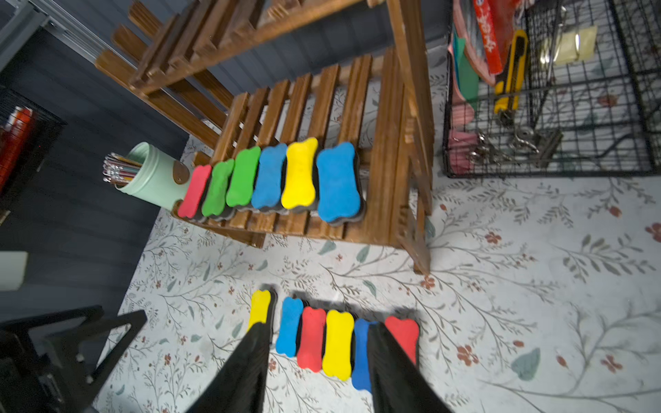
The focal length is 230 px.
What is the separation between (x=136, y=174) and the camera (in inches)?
18.56

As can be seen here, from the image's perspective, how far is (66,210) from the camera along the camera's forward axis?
20.94 inches

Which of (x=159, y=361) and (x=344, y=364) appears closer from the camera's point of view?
(x=344, y=364)

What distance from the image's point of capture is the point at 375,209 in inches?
7.89

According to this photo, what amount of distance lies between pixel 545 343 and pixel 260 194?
319 mm

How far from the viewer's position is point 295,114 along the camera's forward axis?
300 mm

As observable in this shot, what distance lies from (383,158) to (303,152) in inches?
3.18

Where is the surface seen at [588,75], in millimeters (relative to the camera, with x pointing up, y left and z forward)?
(151, -346, 297)

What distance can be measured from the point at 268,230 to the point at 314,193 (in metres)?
0.071

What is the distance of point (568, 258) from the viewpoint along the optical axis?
0.802 feet

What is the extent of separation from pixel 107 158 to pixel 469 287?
2.119 feet

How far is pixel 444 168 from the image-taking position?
1.020 ft

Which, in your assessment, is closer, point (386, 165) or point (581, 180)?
point (386, 165)

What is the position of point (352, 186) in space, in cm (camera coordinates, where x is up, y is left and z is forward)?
(1.3, -2.8, 19.9)

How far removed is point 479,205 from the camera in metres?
0.301

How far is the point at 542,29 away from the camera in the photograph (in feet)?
1.130

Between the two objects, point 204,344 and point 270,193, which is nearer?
point 270,193

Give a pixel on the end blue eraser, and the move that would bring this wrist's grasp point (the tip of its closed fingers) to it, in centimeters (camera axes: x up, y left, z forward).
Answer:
(337, 181), offset (6.8, -1.6, 11.3)
